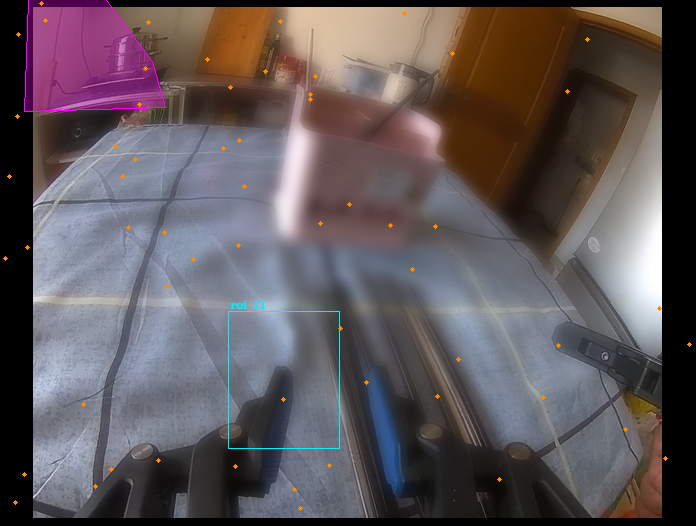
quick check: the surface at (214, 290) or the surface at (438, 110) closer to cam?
The surface at (214, 290)

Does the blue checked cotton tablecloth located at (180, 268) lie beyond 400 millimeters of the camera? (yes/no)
No

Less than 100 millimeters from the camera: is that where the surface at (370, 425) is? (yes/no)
No

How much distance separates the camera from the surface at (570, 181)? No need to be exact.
2975 millimeters

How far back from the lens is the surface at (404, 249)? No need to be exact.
341 millimeters

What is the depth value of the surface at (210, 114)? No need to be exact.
1279 millimeters

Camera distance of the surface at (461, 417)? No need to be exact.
185 millimeters

